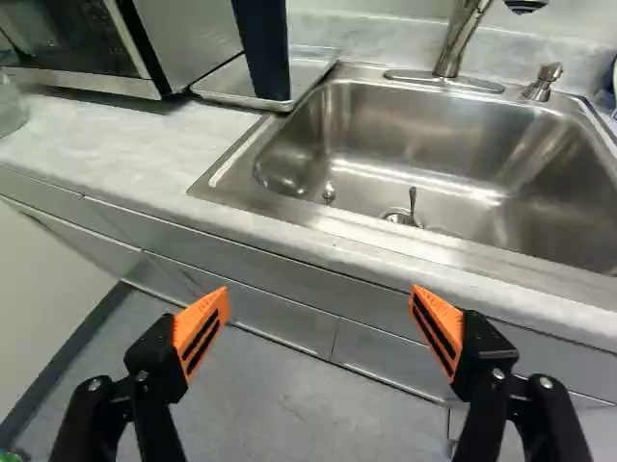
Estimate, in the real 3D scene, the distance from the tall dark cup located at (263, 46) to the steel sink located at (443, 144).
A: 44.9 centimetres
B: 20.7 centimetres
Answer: A
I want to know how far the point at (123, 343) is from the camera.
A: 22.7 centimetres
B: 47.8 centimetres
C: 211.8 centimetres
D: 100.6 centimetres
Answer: D
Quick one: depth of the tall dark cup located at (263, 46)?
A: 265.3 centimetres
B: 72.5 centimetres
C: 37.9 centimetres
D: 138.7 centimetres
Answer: C
